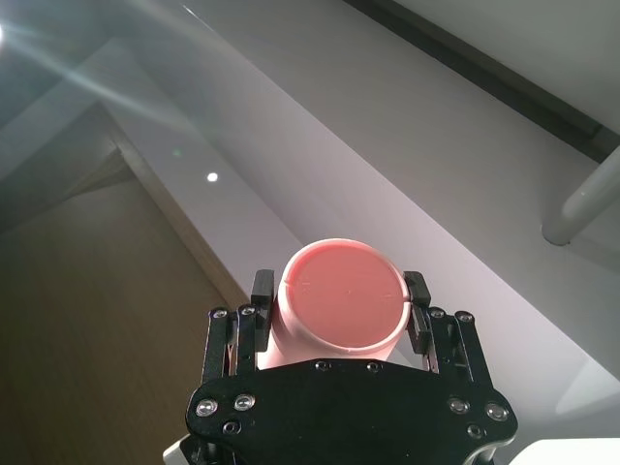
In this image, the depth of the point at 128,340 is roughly 118.9 centimeters.
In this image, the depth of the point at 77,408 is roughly 109.9 centimeters.
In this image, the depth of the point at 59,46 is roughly 157.3 centimeters.
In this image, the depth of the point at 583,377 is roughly 55.4 centimeters.
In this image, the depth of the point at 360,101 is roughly 80.7 centimeters.
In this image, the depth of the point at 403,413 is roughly 10.4 centimeters.
